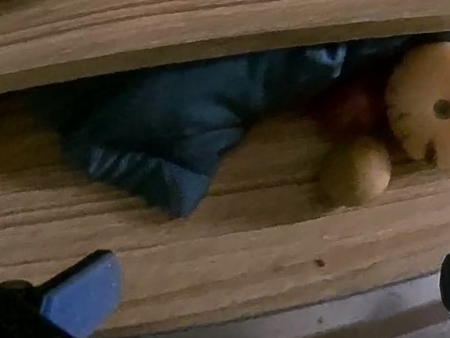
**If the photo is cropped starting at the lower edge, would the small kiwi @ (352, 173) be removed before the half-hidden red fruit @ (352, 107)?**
yes

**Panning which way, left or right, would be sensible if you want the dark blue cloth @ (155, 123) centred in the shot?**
left

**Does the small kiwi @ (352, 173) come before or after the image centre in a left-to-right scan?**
after

